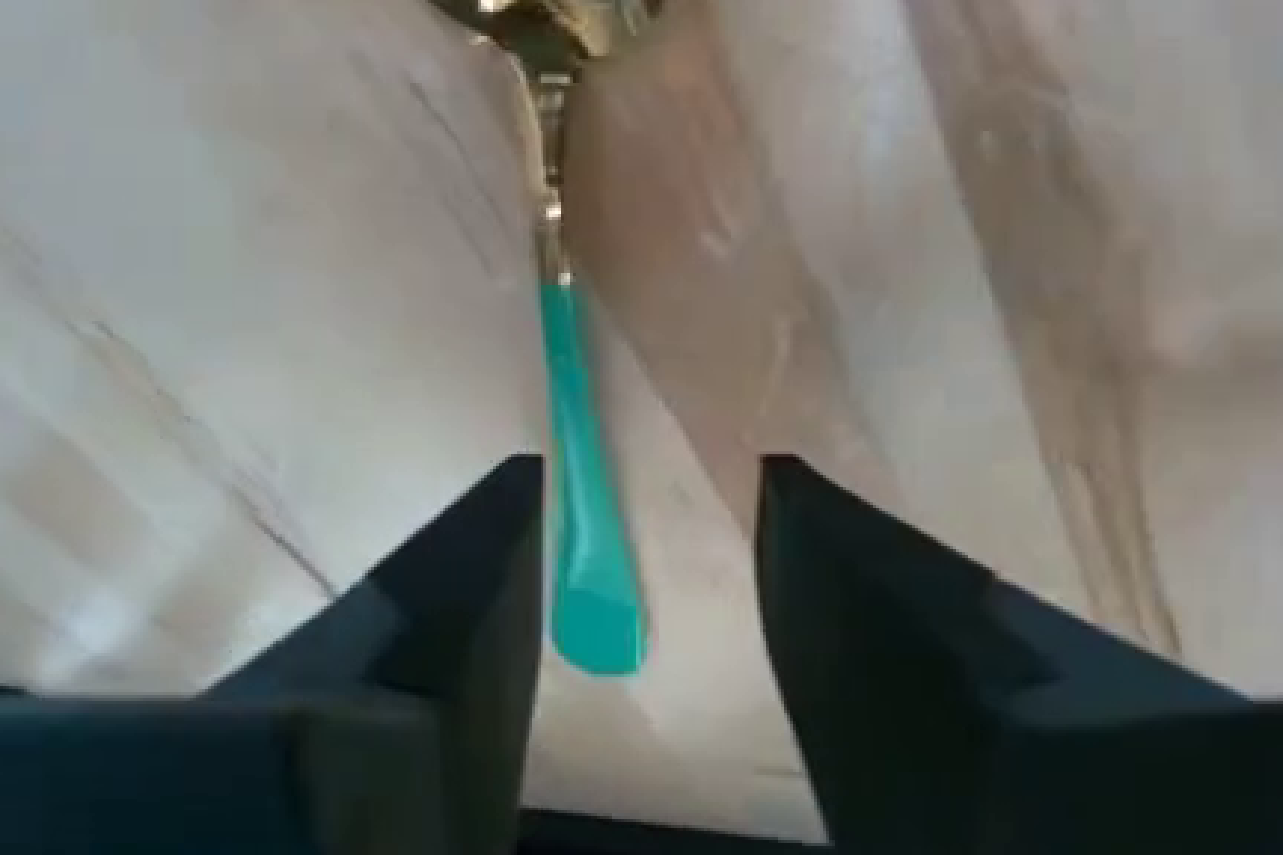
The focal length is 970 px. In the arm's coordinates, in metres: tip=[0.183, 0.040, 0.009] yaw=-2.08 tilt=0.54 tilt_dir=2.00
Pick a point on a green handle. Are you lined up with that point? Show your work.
Green handle: at (571, 467)
Where the gripper would land: (700, 371)
Error right in the picture ≈ -0.015 m
Error up in the picture ≈ -0.022 m
Picture right, in the arm's axes = (cos(yaw), sin(yaw)) = (cos(-2.08), sin(-2.08)) = (-0.487, -0.873)
Picture up, in the arm's axes = (-sin(yaw), cos(yaw)) = (0.873, -0.487)
Move = error right × picture right + error up × picture up = -0.015 × (-0.487, -0.873) + (-0.022) × (0.873, -0.487) = (-0.012, 0.024) m
New position = tip + move = (0.183, 0.040) + (-0.012, 0.024) = (0.171, 0.064) m
Length of the move = √((-0.012)² + 0.024²) = 0.027 m
Lined up (within 0.02 m)? 0.027 ≥ 0.02, so no
